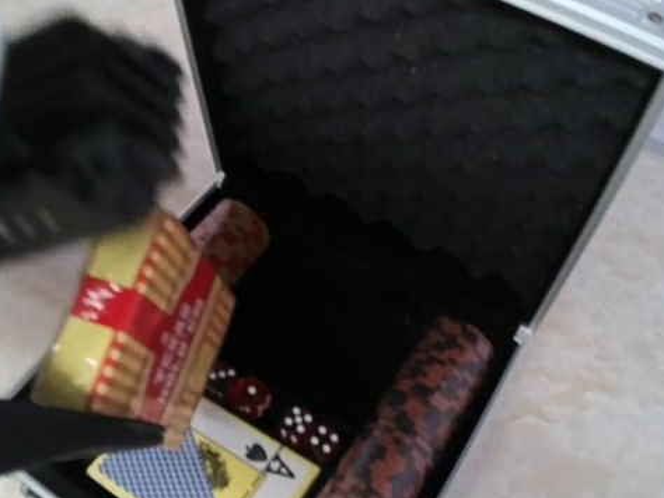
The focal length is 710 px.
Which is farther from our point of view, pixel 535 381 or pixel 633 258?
pixel 633 258

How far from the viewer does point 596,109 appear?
0.814 feet

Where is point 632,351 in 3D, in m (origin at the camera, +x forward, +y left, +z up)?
(0.416, -0.183, -0.062)

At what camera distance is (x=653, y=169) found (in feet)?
1.714

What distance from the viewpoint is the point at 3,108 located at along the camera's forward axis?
0.106 meters

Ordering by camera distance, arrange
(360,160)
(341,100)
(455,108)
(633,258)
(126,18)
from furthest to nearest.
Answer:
(126,18) → (633,258) → (360,160) → (341,100) → (455,108)

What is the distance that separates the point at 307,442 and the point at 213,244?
118 mm

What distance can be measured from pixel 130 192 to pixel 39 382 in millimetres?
108

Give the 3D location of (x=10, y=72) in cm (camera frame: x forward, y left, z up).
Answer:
(10.8, 5.2, 2.9)

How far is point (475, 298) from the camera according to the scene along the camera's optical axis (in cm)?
38.0

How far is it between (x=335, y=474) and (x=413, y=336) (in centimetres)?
9.4

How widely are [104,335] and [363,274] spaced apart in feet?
0.719

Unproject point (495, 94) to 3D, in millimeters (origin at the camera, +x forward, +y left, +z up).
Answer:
(274, -64, 60)

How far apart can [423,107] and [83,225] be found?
220mm

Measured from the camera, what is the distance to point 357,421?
352 millimetres

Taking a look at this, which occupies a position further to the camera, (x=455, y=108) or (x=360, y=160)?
(x=360, y=160)

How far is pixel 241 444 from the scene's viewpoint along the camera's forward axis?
0.331 metres

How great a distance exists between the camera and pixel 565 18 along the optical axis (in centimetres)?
21.7

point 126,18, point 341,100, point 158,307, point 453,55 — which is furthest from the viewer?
point 126,18

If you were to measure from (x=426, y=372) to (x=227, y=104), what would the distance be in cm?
17.5

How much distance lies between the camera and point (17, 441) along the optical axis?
15.5 cm

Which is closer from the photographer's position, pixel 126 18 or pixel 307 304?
pixel 307 304

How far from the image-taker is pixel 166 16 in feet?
1.918
